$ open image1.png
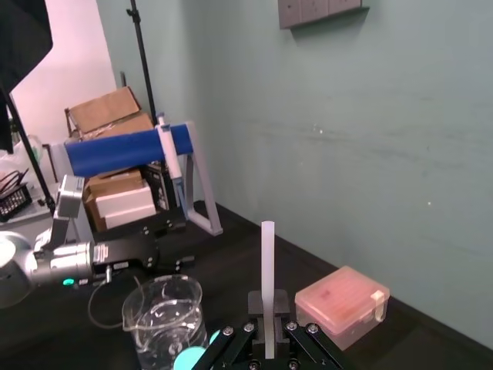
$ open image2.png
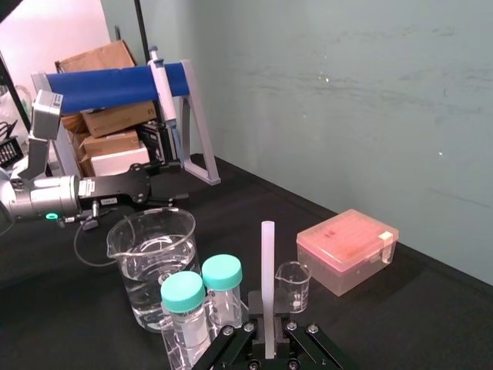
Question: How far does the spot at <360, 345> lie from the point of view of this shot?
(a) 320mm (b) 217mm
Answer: (a) 320mm

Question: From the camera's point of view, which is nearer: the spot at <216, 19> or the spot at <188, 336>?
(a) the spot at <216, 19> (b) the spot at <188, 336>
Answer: (b) the spot at <188, 336>

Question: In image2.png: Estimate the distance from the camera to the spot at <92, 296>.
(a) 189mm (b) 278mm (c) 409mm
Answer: (c) 409mm

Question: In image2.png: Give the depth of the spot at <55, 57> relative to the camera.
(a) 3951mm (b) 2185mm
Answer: (b) 2185mm

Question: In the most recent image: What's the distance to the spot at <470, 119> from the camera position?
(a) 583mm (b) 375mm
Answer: (a) 583mm

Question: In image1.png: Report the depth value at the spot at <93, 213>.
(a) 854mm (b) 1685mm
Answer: (b) 1685mm

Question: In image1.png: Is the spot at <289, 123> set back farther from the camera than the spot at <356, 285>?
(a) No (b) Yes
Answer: (b) Yes

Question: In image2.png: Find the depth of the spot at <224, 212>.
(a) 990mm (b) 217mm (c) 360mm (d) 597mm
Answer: (d) 597mm

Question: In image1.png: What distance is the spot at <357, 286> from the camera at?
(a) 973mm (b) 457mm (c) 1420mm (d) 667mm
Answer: (b) 457mm

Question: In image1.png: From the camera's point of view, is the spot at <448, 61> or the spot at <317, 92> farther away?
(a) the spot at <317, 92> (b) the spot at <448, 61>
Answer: (a) the spot at <317, 92>

